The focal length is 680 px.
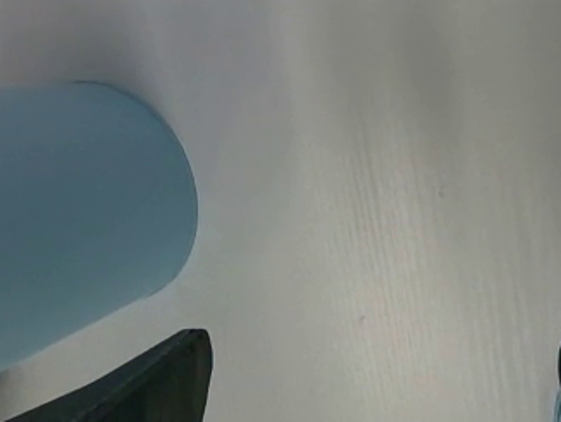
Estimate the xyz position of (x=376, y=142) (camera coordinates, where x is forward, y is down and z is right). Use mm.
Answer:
(269, -27, 38)

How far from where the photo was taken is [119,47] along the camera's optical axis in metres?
0.314

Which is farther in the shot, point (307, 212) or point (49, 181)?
point (307, 212)

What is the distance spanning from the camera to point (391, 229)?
0.274m

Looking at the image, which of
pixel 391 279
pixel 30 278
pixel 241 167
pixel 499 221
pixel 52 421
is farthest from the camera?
pixel 241 167

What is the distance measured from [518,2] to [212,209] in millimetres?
156

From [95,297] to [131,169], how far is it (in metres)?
0.052

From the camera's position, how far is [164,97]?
30.9cm

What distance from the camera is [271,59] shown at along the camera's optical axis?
0.282m

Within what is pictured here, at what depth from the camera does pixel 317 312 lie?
29.8 centimetres

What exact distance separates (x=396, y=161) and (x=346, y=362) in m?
0.094

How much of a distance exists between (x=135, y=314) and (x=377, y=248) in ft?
0.440

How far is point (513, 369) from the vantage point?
10.31 inches

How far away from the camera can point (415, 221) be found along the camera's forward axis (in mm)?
268

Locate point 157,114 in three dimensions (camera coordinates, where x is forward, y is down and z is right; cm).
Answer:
(31.3, -4.2, -5.3)

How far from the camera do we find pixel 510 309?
0.845 feet

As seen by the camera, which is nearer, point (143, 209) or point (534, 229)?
point (534, 229)

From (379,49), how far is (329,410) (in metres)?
0.162

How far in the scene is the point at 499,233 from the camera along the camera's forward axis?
25.3 cm

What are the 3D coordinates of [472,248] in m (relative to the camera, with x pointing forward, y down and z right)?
(0.260, 0.015, 0.076)

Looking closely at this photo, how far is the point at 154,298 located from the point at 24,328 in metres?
0.104

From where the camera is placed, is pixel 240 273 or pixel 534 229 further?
pixel 240 273

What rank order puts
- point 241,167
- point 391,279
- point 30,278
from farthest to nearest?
point 241,167, point 391,279, point 30,278
